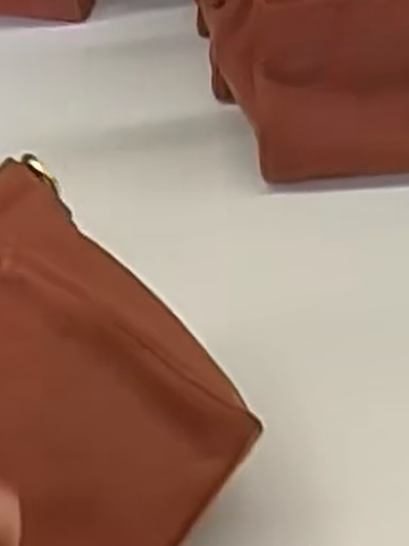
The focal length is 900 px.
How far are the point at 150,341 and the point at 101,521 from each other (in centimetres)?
8.7

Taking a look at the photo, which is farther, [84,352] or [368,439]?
[368,439]

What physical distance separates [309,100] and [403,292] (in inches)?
6.51

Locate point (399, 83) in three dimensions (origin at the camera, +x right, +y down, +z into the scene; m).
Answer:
(0.136, -0.132, 0.633)

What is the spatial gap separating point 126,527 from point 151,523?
11mm

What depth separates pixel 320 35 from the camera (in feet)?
2.07

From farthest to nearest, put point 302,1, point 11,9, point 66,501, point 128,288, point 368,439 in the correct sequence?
point 11,9 > point 302,1 > point 368,439 > point 128,288 > point 66,501

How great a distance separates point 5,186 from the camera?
447 mm

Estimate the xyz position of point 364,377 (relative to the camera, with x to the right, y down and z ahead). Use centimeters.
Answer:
(9.4, 6.2, 52.6)

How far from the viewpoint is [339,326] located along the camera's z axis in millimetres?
548

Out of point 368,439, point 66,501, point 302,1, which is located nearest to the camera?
point 66,501

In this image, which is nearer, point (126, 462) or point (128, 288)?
point (126, 462)

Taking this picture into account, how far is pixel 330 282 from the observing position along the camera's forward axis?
58.1cm

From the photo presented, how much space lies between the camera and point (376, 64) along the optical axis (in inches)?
24.80

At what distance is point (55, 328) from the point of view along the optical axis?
0.42 meters

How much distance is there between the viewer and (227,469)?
41.1 cm

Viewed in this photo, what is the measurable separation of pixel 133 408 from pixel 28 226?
0.10 meters

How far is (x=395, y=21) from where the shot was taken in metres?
0.62

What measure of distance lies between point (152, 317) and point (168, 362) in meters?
0.03

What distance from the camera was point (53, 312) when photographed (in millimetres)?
425

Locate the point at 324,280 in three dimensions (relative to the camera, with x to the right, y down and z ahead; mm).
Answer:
(78, 5, 583)

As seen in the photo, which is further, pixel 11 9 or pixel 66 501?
pixel 11 9

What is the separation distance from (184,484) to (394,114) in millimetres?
348
